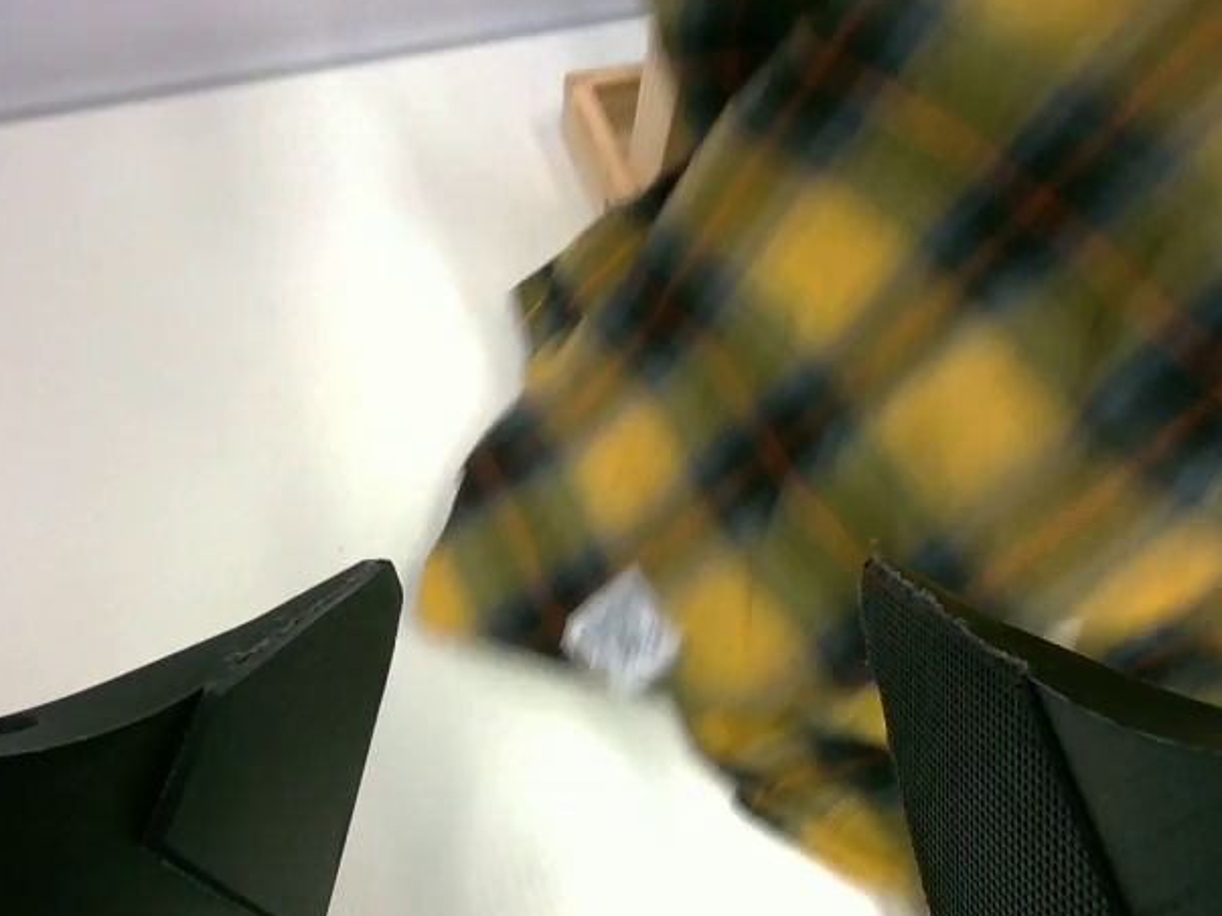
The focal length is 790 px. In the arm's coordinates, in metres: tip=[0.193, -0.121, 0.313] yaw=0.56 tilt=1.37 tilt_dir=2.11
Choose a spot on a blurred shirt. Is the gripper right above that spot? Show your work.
Blurred shirt: at (910, 333)
Where the gripper would land: (565, 783)
Error right in the image ≈ 0.112 m
Error up in the image ≈ 0.130 m
Image right, in the arm's axes = (cos(yaw), sin(yaw)) = (cos(0.56), sin(0.56)) = (0.847, 0.531)
Image up, in the arm's axes = (-sin(yaw), cos(yaw)) = (-0.531, 0.847)
Move = error right × image right + error up × image up = 0.112 × (0.847, 0.531) + 0.130 × (-0.531, 0.847) = (0.026, 0.170) m
Target = tip + move = (0.193, -0.121) + (0.026, 0.170) = (0.219, 0.049) m
Length of the move = √(0.026² + 0.170²) = 0.172 m
Lined up (within 0.02 m)? 0.172 ≥ 0.02, so no
